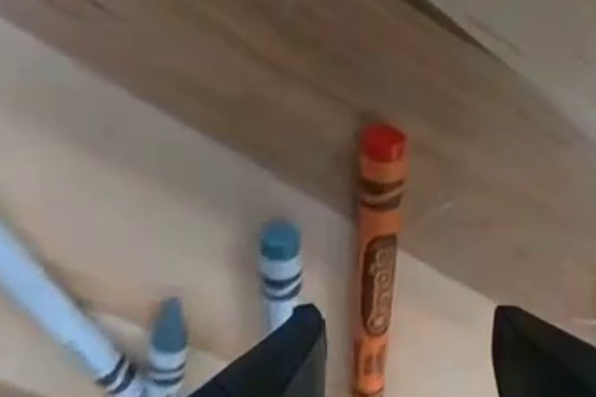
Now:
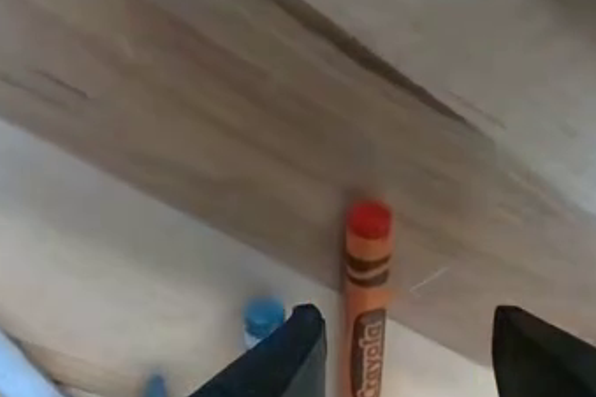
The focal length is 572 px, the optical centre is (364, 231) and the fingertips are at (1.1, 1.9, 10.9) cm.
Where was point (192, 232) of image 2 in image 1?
[209, 154]
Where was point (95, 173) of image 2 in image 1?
[115, 90]
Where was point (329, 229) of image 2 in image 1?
[343, 152]
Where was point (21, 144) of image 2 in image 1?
[45, 59]
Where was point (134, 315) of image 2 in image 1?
[152, 237]
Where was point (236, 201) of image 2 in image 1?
[252, 121]
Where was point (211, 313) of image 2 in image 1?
[227, 236]
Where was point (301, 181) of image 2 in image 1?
[316, 102]
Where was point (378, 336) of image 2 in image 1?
[389, 263]
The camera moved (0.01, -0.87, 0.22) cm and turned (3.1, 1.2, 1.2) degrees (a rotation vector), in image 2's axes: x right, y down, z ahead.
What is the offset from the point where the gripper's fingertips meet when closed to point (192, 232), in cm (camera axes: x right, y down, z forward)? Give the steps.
In image 1: (209, 154)
Lens distortion: small
Without the rotation = (209, 154) rotated by (-3.1, -1.2, -1.2) degrees = (196, 188)
Disparity in y = 188 - 232 = -44 px
Pixels from centre = 188 - 231 = -43 px
Depth = (focal length * move down - pixels from centre * move ahead) / disparity = (572 * (-0.87) - (-43) * 0.22) / (-44) = (-497.64 - (-9.46)) / (-44) = -488.18 / (-44) = 11.1 cm
Right of the camera = (x - centre x) * depth / focal length = (192 - 364) * 11.1 / 572 = -3.3 cm
Down from the camera = (y - centre y) * depth / focal length = (232 - 231) * 11.1 / 572 = 0.0 cm
Offset = (right, down, depth) - fingertips = (-3.3, 0.0, 11.1) - (1.1, 1.9, 10.9) = (-4.4, -1.9, 0.2) cm
Would the fingertips close on that exact spot? maybe
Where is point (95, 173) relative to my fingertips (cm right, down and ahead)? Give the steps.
In image 1: (115, 90)
Lens distortion: small
Without the rotation = (115, 90) rotated by (-3.1, -1.2, -1.2) degrees = (101, 127)
Disparity in y = 127 - 173 = -46 px
Pixels from centre = 127 - 231 = -104 px
Depth = (focal length * move down - pixels from centre * move ahead) / disparity = (572 * (-0.87) - (-104) * 0.22) / (-46) = (-497.64 - (-22.88)) / (-46) = -474.76 / (-46) = 10.3 cm
Right of the camera = (x - centre x) * depth / focal length = (95 - 364) * 10.3 / 572 = -4.8 cm
Down from the camera = (y - centre y) * depth / focal length = (173 - 231) * 10.3 / 572 = -1.0 cm
Offset = (right, down, depth) - fingertips = (-4.8, -1.0, 10.3) - (1.1, 1.9, 10.9) = (-5.9, -2.9, -0.6) cm
Would the fingertips close on that exact spot? no
